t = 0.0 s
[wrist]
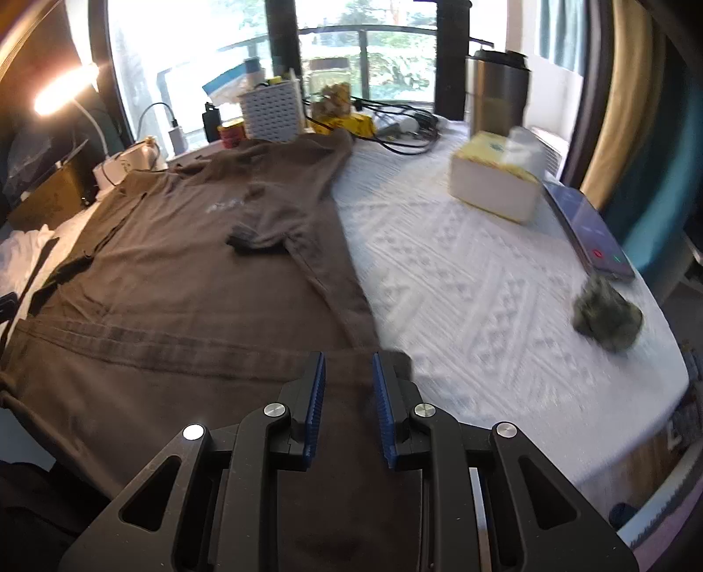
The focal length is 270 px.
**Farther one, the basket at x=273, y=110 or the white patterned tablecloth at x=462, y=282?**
The basket

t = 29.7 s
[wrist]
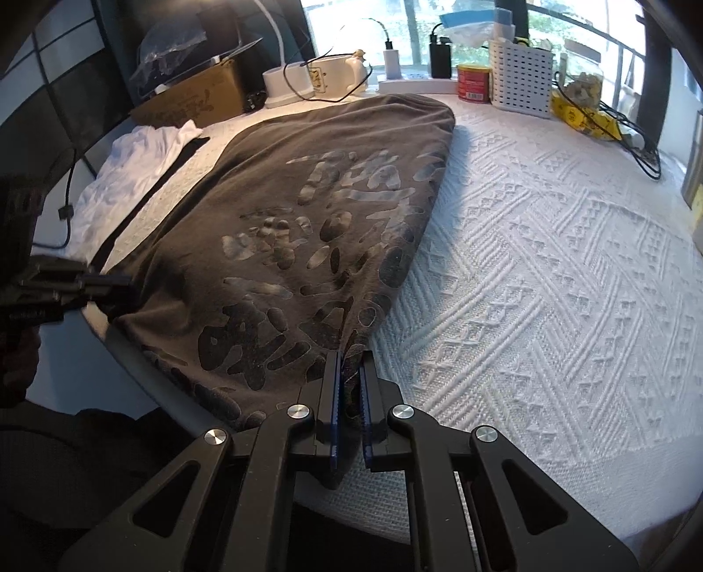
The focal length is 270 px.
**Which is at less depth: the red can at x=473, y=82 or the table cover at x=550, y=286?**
The table cover

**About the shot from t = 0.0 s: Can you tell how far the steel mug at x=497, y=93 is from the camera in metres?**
0.231 m

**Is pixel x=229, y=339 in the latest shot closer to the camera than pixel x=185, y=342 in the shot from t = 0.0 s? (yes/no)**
Yes

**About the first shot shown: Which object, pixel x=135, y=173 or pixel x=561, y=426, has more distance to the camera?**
Pixel x=135, y=173

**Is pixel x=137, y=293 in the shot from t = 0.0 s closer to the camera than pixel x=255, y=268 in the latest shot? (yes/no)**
No

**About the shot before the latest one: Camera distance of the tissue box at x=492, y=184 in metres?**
0.215 m

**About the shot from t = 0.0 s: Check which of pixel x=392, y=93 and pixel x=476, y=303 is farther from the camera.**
Pixel x=392, y=93

